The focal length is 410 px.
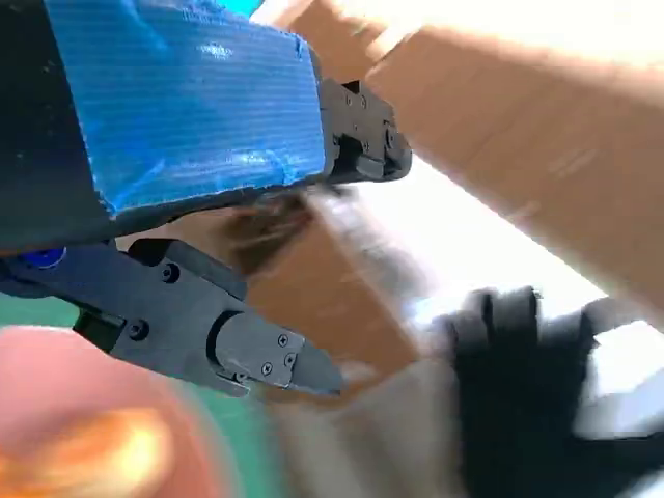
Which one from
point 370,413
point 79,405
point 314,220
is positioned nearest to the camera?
point 79,405

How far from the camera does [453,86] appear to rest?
278.7 centimetres

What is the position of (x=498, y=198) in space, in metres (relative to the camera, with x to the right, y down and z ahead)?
(0.906, -0.286, 2.192)

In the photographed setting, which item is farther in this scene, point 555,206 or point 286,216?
point 286,216

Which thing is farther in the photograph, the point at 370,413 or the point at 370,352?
the point at 370,352

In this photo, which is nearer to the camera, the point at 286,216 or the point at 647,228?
the point at 647,228

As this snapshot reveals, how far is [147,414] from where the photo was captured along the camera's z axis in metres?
0.31

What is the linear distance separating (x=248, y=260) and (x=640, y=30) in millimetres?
2667

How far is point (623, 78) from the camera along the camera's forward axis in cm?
209.5

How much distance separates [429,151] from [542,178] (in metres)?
0.77

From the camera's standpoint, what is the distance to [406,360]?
6.034 ft

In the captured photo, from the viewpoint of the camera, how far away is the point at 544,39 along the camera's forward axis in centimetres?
253.6

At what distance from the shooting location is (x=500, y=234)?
2.16m

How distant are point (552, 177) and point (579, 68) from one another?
0.74 metres

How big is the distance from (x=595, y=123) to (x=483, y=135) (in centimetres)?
57.5

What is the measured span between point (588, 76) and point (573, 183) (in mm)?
709

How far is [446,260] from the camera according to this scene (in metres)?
2.29

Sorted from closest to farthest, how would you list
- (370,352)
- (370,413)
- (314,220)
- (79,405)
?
1. (79,405)
2. (370,413)
3. (370,352)
4. (314,220)

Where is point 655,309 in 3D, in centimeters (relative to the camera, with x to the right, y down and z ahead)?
(125.8, 22.6, 156.1)

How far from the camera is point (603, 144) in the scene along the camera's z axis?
1980 millimetres

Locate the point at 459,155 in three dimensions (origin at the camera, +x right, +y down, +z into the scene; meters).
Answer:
(0.784, -0.590, 2.483)

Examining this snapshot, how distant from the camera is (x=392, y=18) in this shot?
3656mm

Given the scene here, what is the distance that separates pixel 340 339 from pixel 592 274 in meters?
1.19
